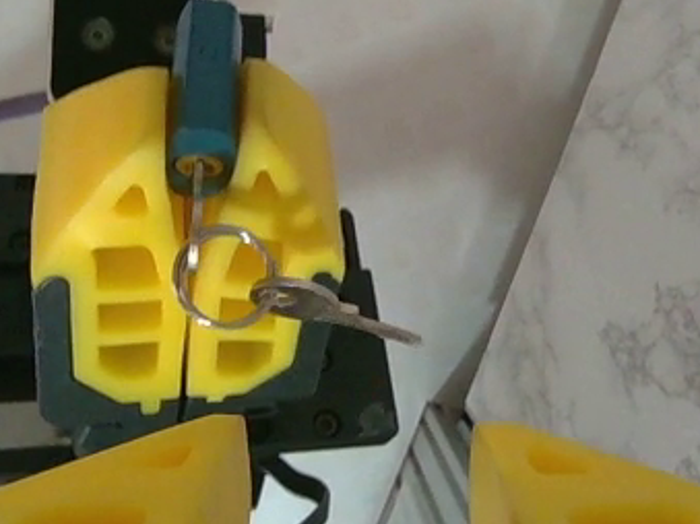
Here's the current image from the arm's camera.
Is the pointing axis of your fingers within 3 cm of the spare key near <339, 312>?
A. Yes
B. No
A
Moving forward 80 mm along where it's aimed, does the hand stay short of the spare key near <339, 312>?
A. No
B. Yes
A
